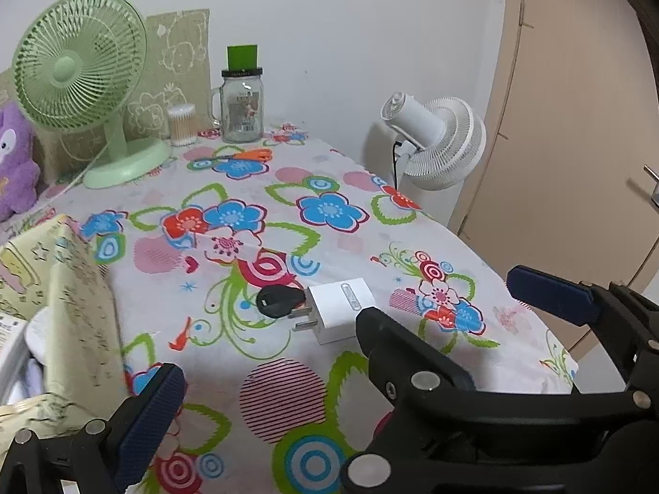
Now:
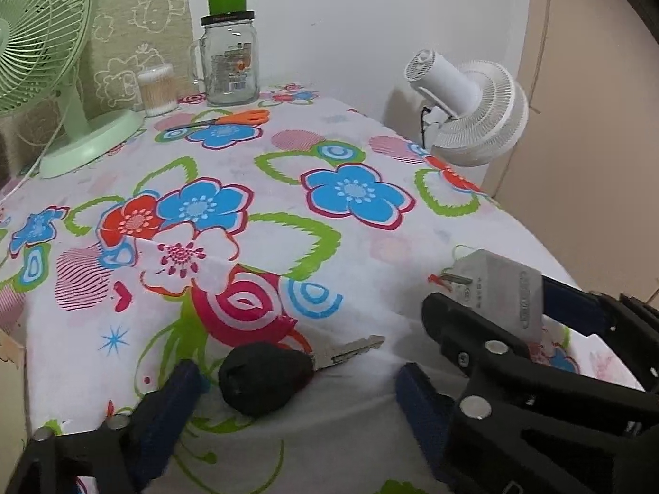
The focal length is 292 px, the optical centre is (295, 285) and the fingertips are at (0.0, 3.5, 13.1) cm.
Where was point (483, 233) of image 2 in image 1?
[414, 234]
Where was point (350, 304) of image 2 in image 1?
[325, 268]
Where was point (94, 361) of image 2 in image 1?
[175, 298]
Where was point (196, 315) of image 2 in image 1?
[240, 273]
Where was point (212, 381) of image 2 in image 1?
[251, 303]
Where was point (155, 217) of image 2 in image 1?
[203, 222]
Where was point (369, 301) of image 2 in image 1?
[336, 267]
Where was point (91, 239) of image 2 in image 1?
[157, 233]
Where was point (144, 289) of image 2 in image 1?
[207, 260]
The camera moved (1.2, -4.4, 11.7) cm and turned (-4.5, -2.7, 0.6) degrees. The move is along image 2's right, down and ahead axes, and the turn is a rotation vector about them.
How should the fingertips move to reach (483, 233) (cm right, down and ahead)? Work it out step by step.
Match in image 1: (414, 234)
Lens distortion: too large to triangulate
Depth ≈ 17.7 cm
Right of the camera ≈ 13.6 cm
Down from the camera ≈ -3.8 cm
From the fingertips = (right, down, depth) − fingertips = (13.6, -3.8, 17.7) − (0.0, 3.5, 13.1) = (13.6, -7.3, 4.6) cm
Is that point where the fingertips would close? no
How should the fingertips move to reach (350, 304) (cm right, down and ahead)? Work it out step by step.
Match in image 1: (325, 268)
Lens distortion: small
Without the rotation = (325, 268) rotated by (4.5, 2.7, -0.6) degrees = (339, 244)
Shift in y = 244 − 304 = -60 px
Pixels from centre = 244 − 285 = -41 px
Depth = (focal length × move down − pixels from centre × move ahead) / shift = (292 × (-4.4) − (-41) × 11.7) / (-60) = (-1284.8 − (-479.7)) / (-60) = -805.1 / (-60) = 13.4 cm
Right of the camera = (x − centre x) × depth / focal length = (350 − 295) × 13.4 / 292 = 2.5 cm
Down from the camera = (y − centre y) × depth / focal length = (304 − 285) × 13.4 / 292 = 0.9 cm
From the fingertips = (right, down, depth) − fingertips = (2.5, 0.9, 13.4) − (0.0, 3.5, 13.1) = (2.5, -2.6, 0.3) cm
Is that point where the fingertips would close? no
